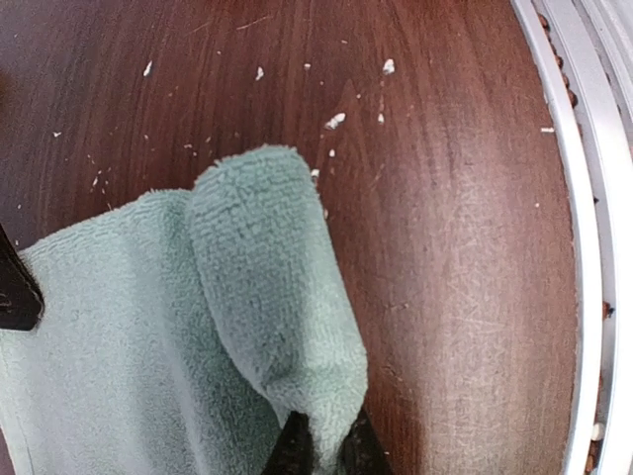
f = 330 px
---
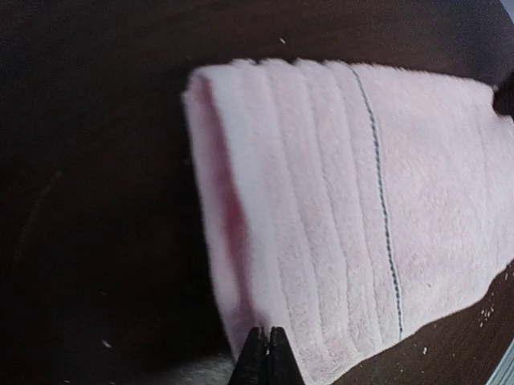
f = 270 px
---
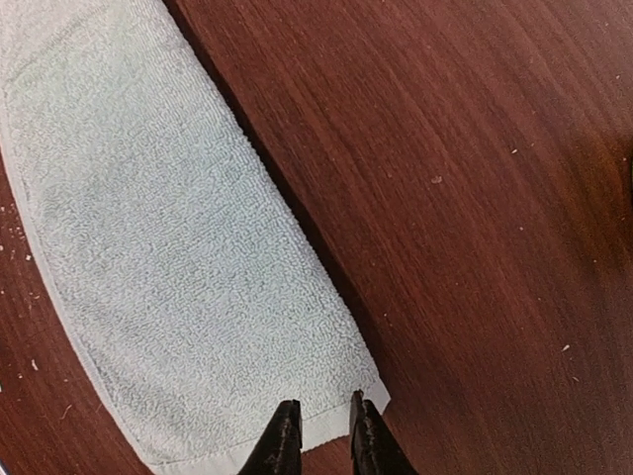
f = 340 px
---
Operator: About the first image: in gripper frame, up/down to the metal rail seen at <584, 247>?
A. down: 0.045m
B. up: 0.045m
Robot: B
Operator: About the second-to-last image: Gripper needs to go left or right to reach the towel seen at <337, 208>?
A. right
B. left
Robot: A
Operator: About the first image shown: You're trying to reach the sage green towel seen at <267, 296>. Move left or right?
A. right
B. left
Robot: B
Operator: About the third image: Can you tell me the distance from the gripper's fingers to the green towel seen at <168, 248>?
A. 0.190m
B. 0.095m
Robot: B
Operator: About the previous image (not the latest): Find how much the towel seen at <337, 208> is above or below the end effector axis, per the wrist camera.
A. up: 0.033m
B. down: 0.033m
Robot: A
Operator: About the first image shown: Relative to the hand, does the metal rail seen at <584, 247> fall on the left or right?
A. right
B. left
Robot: A
